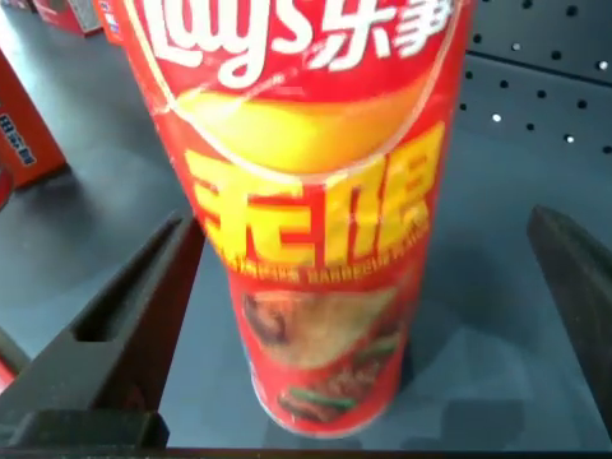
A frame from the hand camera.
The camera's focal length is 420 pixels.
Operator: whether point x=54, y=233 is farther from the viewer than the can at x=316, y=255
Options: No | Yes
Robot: Yes
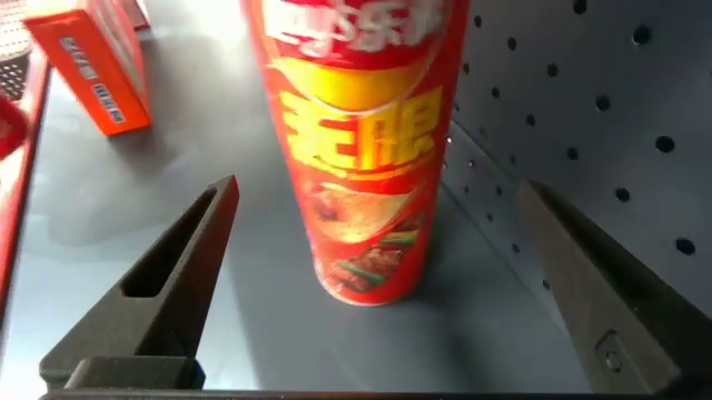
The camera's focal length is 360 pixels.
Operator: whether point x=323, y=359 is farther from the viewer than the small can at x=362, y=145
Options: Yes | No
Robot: Yes
